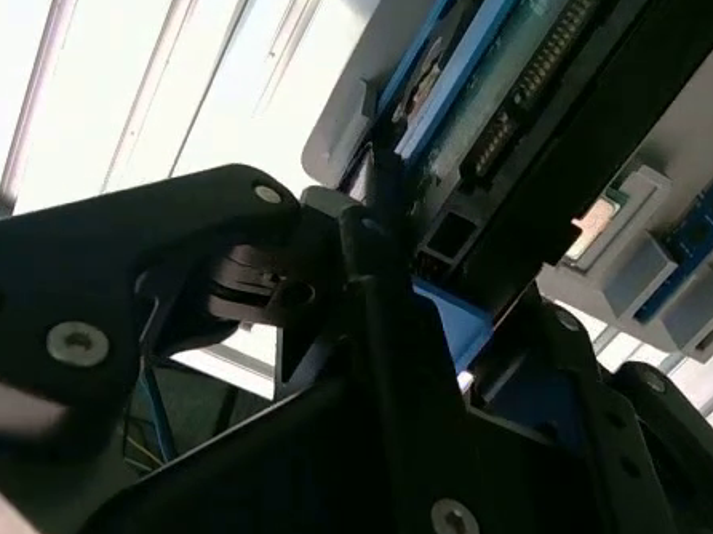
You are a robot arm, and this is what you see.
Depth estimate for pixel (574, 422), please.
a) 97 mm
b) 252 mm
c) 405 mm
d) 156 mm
a)

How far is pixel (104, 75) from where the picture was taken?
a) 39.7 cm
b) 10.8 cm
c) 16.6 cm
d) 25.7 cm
d)

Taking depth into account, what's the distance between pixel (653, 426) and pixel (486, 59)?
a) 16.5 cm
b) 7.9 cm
b)

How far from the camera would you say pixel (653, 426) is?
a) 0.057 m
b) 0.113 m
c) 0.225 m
b)

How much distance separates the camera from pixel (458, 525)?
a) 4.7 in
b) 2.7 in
b)

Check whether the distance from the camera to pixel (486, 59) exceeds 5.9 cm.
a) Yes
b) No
a)

